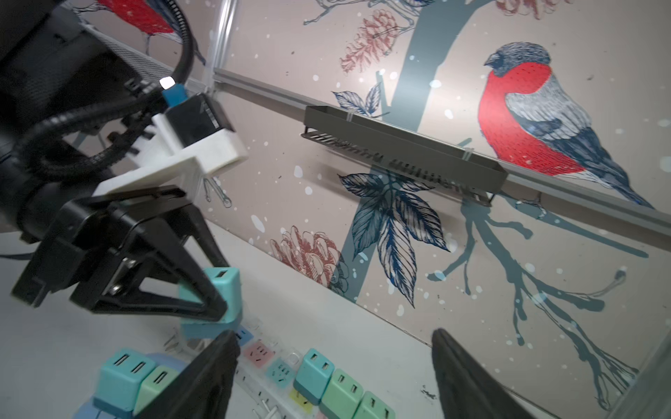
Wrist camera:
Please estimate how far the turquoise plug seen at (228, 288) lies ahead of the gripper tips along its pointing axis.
0.073 meters in the pointing direction.
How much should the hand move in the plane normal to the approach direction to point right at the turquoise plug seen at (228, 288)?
It's 0.079 meters to the left and 0.047 meters down.
